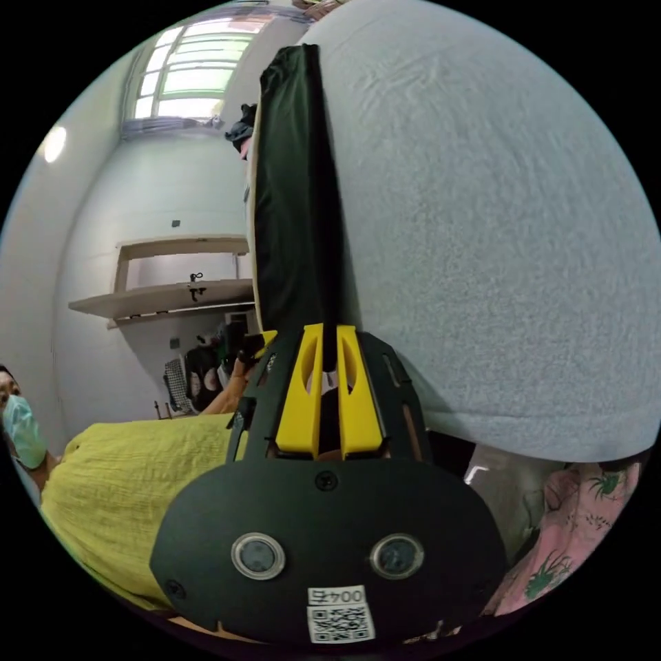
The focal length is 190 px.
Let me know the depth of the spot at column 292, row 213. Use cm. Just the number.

37.9

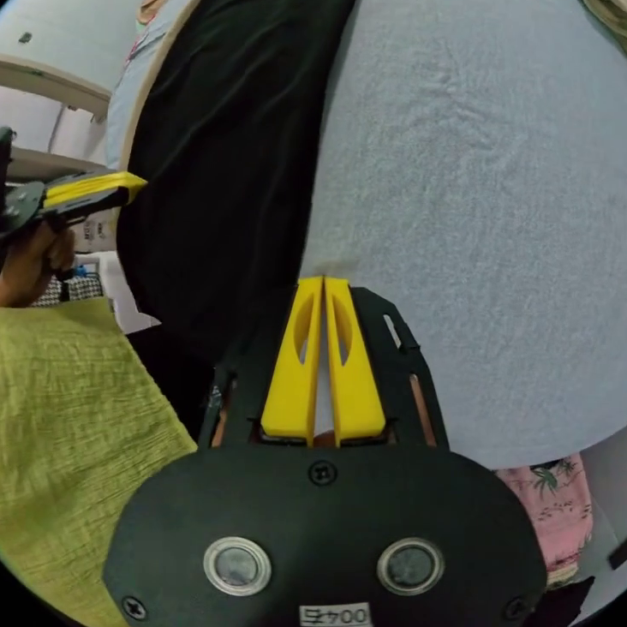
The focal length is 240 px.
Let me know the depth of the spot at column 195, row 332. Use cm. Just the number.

39.2

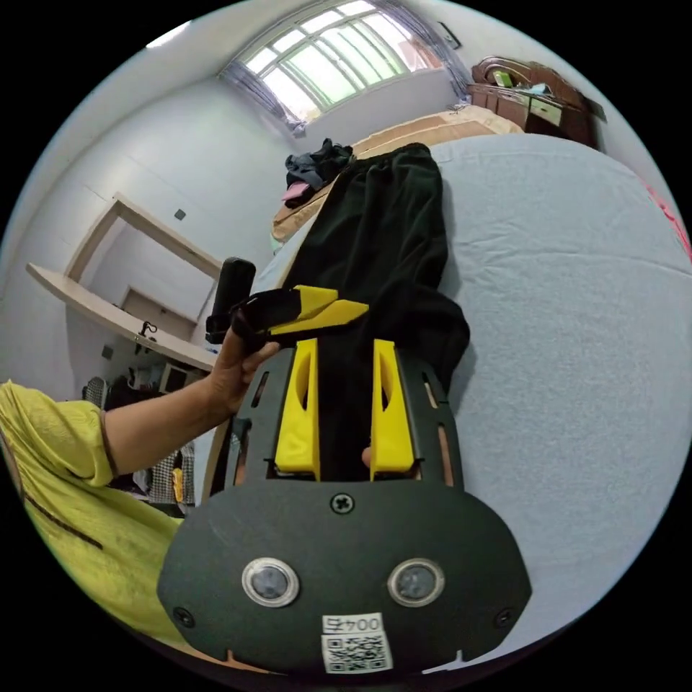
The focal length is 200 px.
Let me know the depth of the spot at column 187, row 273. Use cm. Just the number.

251.6

